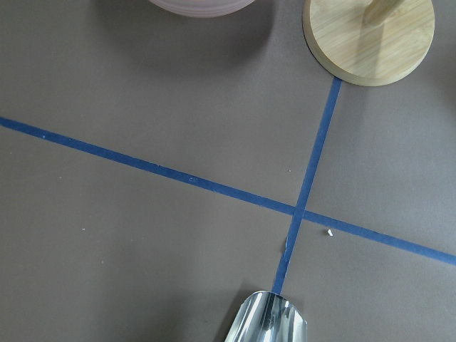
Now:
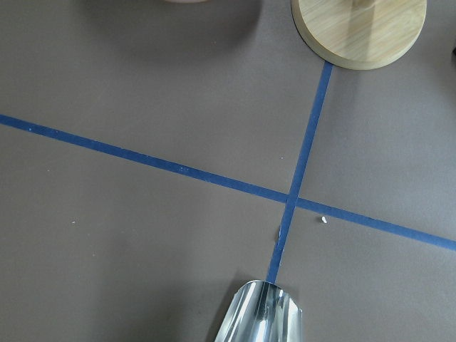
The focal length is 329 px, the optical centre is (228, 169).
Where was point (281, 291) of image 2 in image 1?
[287, 301]
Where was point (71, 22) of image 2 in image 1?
[87, 32]
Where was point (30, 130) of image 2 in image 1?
[43, 137]
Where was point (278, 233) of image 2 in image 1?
[284, 244]
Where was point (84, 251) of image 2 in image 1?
[93, 258]
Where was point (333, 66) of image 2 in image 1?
[342, 82]
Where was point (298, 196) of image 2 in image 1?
[305, 208]
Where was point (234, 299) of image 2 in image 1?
[240, 309]
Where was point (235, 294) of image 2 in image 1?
[241, 304]
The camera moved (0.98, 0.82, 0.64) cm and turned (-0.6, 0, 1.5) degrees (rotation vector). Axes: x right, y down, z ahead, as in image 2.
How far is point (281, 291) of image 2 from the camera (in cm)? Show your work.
In image 1: (287, 301)
Lens distortion: small
Corrected for the turn = (287, 301) rotated by (0.6, 0, -1.5) degrees = (290, 295)
Shift in x = 290 - 281 = 9 px, too small to triangulate
Depth by eye ~ 34.0 cm
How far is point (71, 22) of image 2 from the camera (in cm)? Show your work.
In image 1: (87, 32)
Lens distortion: small
Corrected for the turn = (87, 32) rotated by (0.6, 0, -1.5) degrees = (83, 32)
Shift in x = 83 - 71 = 12 px
Pixels from centre = 83 - 228 = -145 px
Depth = (focal length * move right - pixels from centre * move ahead) / shift = (329 * 0.98 - (-145) * 0.64) / 12 = (322.42 - (-92.8)) / 12 = 415.22 / 12 = 34.6 cm
